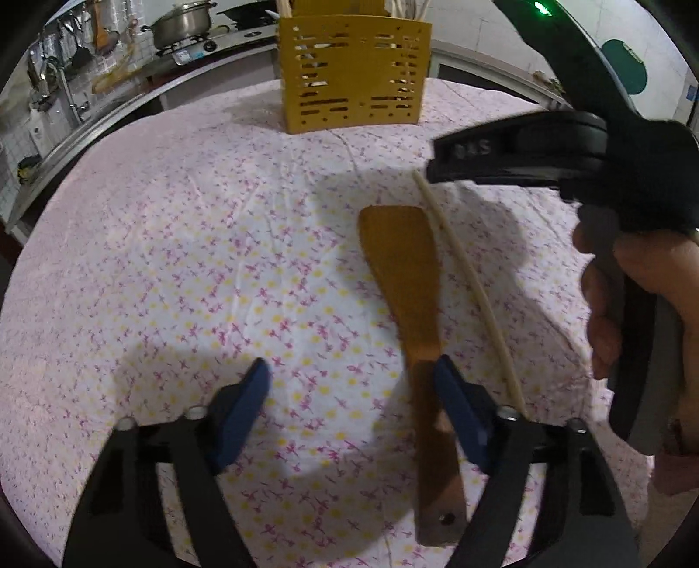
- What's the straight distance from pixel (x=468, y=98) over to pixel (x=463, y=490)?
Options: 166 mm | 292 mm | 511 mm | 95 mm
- 511 mm
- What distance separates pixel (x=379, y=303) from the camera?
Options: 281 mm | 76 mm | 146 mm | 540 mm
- 146 mm
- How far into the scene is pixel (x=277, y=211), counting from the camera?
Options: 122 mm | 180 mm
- 180 mm
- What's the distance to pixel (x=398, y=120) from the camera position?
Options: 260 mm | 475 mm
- 260 mm
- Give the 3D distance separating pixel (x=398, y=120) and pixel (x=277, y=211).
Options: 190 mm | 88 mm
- 190 mm
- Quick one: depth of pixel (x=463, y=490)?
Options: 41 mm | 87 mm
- 87 mm
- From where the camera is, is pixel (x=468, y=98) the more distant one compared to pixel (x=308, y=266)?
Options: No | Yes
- Yes
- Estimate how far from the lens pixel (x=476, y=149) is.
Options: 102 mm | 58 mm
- 102 mm
